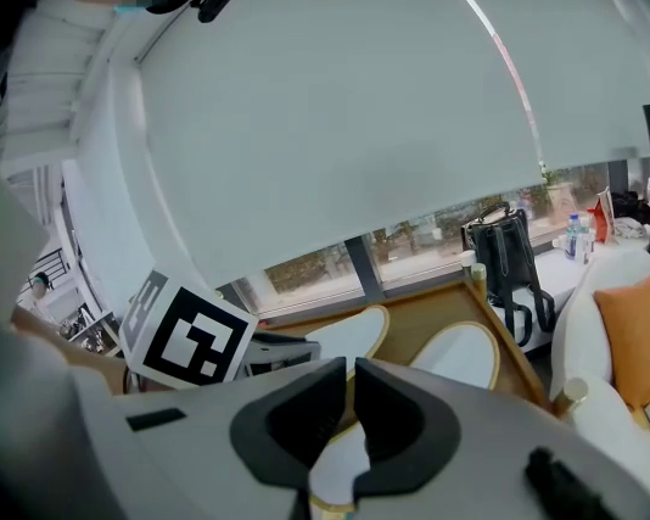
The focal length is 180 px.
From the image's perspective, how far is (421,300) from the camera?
0.314 metres

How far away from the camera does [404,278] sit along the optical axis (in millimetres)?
867

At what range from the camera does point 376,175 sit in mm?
590

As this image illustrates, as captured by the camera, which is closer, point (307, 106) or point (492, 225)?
point (492, 225)

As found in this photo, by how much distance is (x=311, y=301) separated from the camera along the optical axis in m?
1.092

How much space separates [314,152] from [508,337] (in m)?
0.724

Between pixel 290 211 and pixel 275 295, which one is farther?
pixel 275 295

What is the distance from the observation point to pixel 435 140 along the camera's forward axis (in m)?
0.490

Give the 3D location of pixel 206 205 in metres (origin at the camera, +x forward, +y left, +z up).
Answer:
(0.826, 0.585, 0.268)

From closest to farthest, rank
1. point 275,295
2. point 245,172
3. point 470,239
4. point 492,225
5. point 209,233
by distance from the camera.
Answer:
1. point 492,225
2. point 470,239
3. point 245,172
4. point 209,233
5. point 275,295

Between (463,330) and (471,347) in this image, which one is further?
(463,330)

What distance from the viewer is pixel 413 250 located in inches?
37.60

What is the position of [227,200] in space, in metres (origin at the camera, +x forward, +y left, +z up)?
(0.785, 0.447, 0.270)

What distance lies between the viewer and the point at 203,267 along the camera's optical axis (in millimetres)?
987

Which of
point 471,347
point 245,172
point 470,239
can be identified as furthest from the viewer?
point 245,172

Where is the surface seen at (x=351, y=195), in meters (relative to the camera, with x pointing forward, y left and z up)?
(0.639, -0.091, 0.234)

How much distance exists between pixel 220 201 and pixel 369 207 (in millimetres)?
667

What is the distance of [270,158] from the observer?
0.667 meters

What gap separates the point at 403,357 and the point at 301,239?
0.608 m

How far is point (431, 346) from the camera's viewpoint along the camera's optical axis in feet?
0.671

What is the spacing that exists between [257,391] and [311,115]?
0.764 metres

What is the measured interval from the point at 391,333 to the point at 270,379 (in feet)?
0.857

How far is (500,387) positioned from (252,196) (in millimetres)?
894
